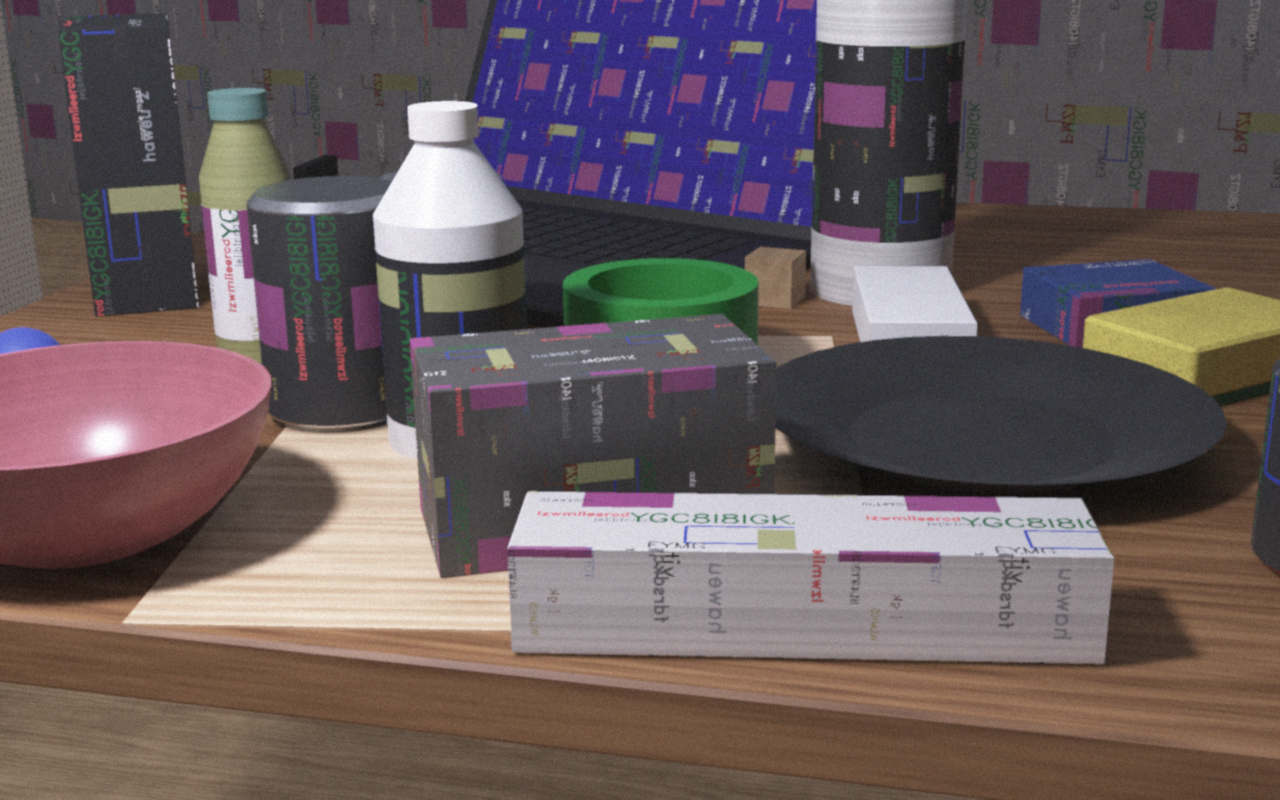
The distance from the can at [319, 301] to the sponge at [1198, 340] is 41.7 cm.
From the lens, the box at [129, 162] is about 90.7 cm away.
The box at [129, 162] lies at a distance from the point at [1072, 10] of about 283.2 cm.
